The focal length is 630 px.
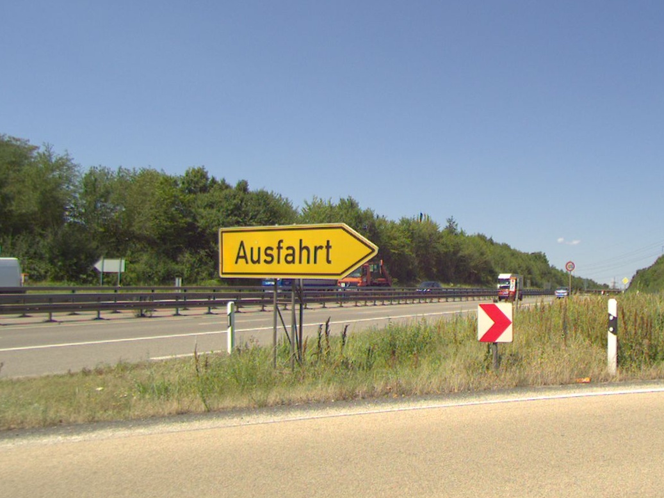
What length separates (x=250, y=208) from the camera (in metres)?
74.3

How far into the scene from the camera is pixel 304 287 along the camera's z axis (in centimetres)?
3694

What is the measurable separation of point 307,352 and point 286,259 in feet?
11.5

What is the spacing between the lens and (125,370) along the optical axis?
988cm

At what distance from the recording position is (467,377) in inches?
297

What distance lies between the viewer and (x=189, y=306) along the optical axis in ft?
99.8

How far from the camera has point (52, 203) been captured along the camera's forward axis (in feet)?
208

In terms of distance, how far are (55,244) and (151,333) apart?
54.5 metres

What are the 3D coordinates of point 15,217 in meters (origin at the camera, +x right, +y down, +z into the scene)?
(-31.93, -2.98, 67.59)

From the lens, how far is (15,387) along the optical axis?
8177mm

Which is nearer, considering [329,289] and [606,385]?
[606,385]

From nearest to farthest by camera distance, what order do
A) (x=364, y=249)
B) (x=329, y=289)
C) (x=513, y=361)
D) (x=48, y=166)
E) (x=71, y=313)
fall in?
(x=513, y=361) < (x=364, y=249) < (x=71, y=313) < (x=329, y=289) < (x=48, y=166)

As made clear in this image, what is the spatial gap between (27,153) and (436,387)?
229 feet

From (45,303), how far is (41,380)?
15.5 metres

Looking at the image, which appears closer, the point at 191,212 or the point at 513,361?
the point at 513,361

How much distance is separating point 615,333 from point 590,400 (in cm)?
393

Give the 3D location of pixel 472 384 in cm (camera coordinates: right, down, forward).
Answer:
(177, 163, 769)

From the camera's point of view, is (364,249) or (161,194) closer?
(364,249)

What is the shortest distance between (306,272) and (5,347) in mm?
6882

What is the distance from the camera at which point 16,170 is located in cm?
7072

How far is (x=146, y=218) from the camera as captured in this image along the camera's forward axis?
224 ft

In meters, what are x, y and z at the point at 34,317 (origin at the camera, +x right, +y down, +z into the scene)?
(-10.26, 2.32, 22.91)

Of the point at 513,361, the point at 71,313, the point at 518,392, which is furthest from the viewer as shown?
the point at 71,313
